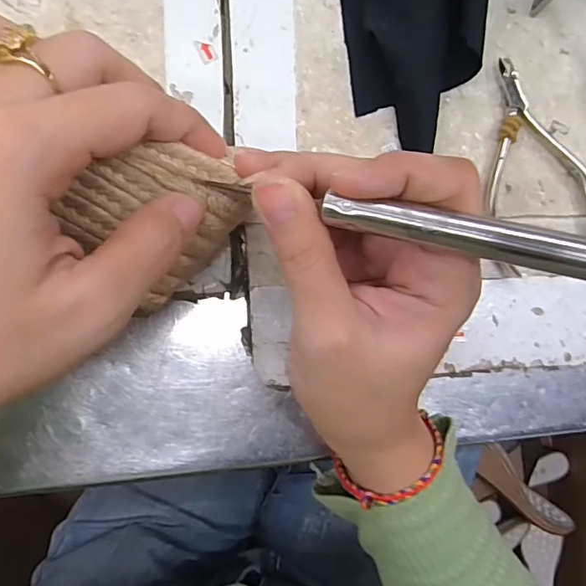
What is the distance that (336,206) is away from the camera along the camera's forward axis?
0.160 meters

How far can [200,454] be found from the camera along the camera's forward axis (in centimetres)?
24.8

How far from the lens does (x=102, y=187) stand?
183 millimetres

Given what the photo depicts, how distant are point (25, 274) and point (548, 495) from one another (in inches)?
47.34

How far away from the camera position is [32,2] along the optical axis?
0.740 feet

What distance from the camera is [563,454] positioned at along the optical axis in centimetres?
99.9

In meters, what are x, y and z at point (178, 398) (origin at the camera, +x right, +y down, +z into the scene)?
(-0.053, 0.049, 0.247)

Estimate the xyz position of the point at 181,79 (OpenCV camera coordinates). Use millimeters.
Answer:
(-49, -96, 232)

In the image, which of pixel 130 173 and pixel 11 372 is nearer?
pixel 11 372

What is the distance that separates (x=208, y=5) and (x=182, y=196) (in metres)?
0.108

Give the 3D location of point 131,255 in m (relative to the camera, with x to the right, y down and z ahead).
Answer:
(-0.047, -0.011, 0.155)

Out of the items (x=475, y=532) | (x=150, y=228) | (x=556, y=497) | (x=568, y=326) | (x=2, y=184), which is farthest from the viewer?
(x=556, y=497)

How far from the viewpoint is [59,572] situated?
37.4cm

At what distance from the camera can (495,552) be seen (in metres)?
0.222

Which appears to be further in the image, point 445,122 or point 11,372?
point 445,122

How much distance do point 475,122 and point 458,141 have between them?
0.041ft

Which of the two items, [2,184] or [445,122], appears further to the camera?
[445,122]

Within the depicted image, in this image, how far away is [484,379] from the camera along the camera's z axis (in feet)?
0.826

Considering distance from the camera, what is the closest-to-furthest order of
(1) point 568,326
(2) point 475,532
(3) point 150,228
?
(3) point 150,228, (2) point 475,532, (1) point 568,326

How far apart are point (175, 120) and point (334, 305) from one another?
3.11 inches

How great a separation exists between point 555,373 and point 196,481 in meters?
0.278

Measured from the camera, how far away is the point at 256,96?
0.763 ft

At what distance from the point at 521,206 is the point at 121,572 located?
0.353 m
